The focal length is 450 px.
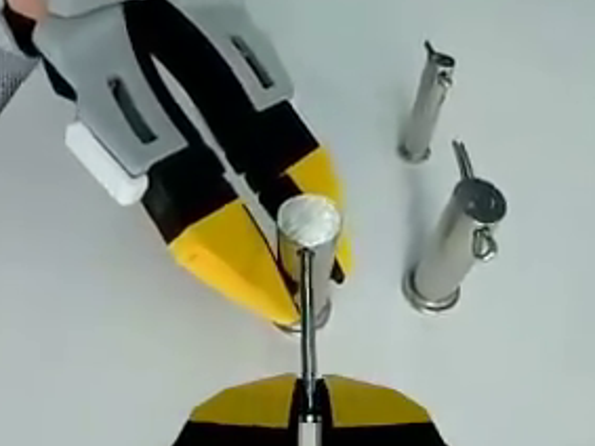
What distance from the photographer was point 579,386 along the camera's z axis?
0.533 feet

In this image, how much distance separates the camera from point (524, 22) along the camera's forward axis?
354 millimetres

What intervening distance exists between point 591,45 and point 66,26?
446 millimetres

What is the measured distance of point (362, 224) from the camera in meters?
0.21

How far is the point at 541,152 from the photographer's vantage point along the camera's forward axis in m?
0.25

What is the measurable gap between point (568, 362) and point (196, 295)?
17.0 centimetres

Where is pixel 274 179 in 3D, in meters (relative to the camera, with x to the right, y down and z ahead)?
(-0.008, -0.015, 0.155)

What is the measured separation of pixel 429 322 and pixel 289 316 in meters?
0.07

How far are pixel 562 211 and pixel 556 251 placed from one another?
3.0 centimetres

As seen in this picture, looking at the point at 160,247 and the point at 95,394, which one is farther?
the point at 160,247

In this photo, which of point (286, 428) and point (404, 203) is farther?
point (404, 203)

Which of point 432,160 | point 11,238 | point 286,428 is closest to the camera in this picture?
point 286,428

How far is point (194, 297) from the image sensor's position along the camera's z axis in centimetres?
18.5

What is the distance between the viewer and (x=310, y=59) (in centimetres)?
29.0

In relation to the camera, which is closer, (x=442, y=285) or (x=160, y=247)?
(x=442, y=285)

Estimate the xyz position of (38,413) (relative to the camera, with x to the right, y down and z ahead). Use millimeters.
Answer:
(-103, 80, 147)

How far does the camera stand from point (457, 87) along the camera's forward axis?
11.06 inches

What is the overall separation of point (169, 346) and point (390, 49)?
25.1cm

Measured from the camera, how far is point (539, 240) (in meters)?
0.21

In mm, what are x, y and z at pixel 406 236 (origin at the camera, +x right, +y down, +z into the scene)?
(52, 7, 208)

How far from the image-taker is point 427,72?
0.20m

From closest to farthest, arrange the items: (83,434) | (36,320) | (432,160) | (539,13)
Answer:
(83,434) < (36,320) < (432,160) < (539,13)

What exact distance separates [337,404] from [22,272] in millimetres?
166
